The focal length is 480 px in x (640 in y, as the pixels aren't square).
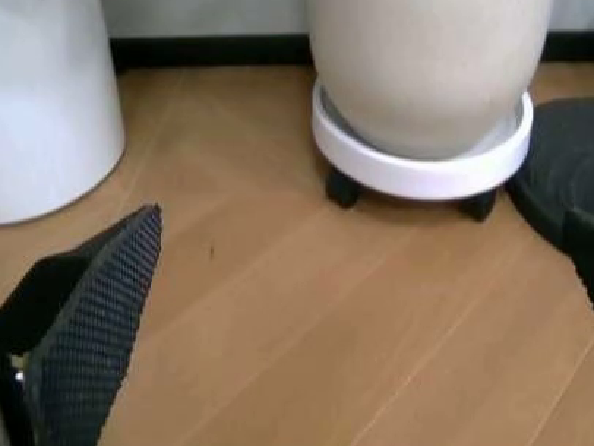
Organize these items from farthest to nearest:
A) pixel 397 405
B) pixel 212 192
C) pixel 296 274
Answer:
pixel 212 192 → pixel 296 274 → pixel 397 405

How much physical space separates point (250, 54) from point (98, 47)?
1.397 ft

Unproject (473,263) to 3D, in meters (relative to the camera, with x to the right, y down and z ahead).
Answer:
(0.278, 0.048, 0.734)

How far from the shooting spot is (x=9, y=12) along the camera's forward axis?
711mm

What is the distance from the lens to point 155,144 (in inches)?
39.78

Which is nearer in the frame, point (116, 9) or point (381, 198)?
point (381, 198)

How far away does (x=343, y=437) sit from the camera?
1.841 ft

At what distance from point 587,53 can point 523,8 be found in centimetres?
66.9

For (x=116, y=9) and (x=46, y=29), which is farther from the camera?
(x=116, y=9)

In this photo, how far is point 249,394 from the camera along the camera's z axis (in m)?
0.607

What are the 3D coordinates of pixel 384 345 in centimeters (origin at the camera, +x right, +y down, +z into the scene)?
(11.9, 12.6, 64.3)

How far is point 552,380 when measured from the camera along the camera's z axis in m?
0.596

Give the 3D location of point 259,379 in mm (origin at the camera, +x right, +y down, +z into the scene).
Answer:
(-48, 153, 621)

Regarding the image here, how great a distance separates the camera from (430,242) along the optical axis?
772 mm

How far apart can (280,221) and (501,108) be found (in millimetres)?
382

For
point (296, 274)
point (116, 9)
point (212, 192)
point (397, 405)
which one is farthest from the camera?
point (116, 9)

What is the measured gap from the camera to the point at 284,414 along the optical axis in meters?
0.585

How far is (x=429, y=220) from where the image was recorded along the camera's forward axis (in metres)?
0.808

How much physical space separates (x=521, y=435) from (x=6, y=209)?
2.805 ft

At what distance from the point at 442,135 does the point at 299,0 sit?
58.9 cm

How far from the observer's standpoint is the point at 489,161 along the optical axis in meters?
0.732

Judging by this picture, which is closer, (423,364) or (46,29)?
(423,364)

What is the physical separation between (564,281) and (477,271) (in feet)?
0.417
